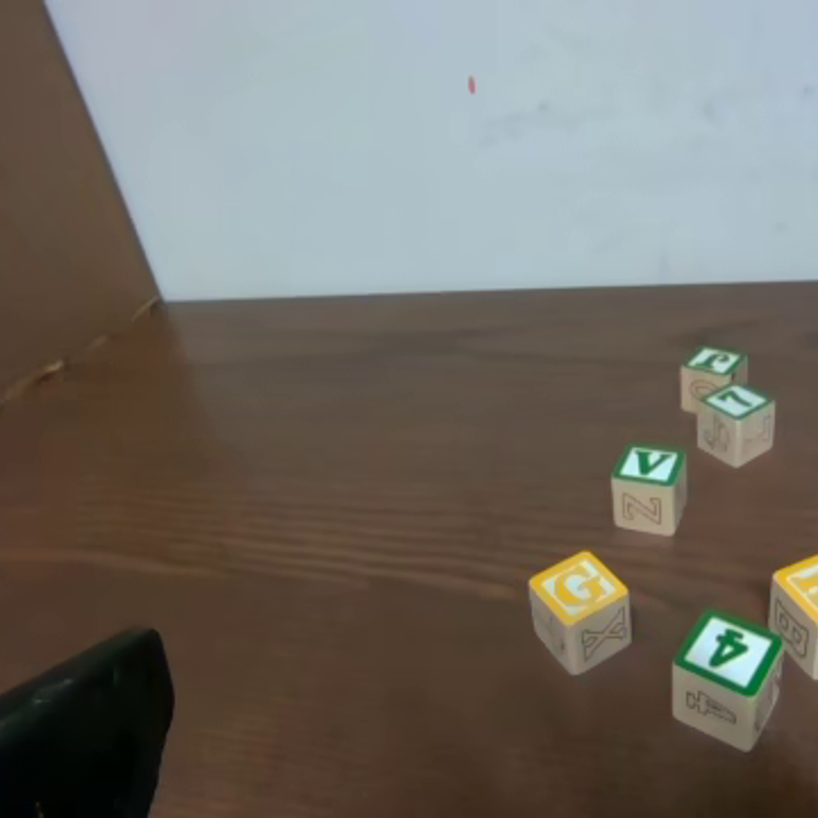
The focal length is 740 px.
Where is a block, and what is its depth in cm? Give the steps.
Pixel: (728, 660)
Edges: (702, 729), (752, 624)
Size in the image = √((752 - 702)² + (729 - 624)²) = 116 px
Physical size ≈ 4.1 cm
Distance = focal length × physical size / size in the image = 740 × 4.1 / 116 = 26.2 cm
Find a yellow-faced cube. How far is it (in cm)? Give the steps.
Pixel: (576, 591)
Edges: (558, 564), (606, 659)
Size in the image = √((606 - 558)² + (659 - 564)²) = 106 px
Physical size ≈ 4.2 cm
Distance = focal length × physical size / size in the image = 740 × 4.2 / 106 = 29.3 cm
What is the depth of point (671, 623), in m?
0.308
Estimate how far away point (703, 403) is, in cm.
39.5
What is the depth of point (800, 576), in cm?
28.1
